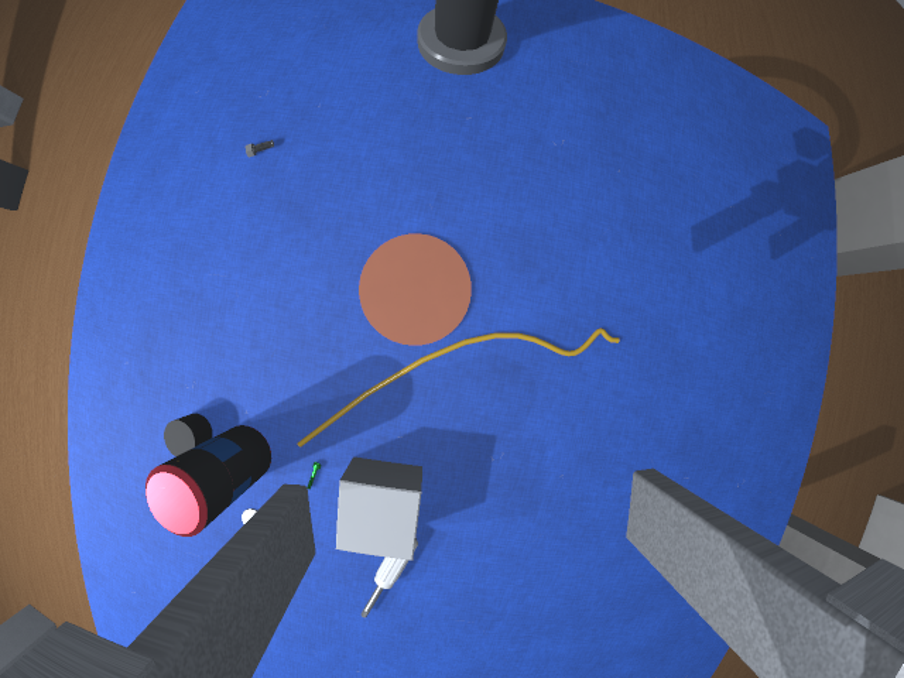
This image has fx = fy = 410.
to reach the bolt located at (257, 147) the gripper should move how much each direction in its frame
Answer:
Approximately 0.180 m left, 0.227 m up and 0.238 m forward.
to reach the screwdriver located at (386, 578) the gripper should move how much each direction in its frame
Answer:
Approximately 0.058 m left, 0.177 m down and 0.231 m forward.
to reach the coaster located at (414, 290) the gripper should move how much each direction in its frame
Answer:
Approximately 0.028 m left, 0.088 m up and 0.246 m forward.
to reach the spot at pixel (575, 249) the gripper should move how much each direction in its frame
Answer:
Approximately 0.117 m right, 0.128 m up and 0.252 m forward.
The cylinder located at (187, 432) is how far from the camera?
Answer:
0.311 m.
How much must you move, and which ways, to put your fingers on the spot at pixel (541, 369)?
Answer:
About 0.084 m right, 0.019 m up and 0.252 m forward.
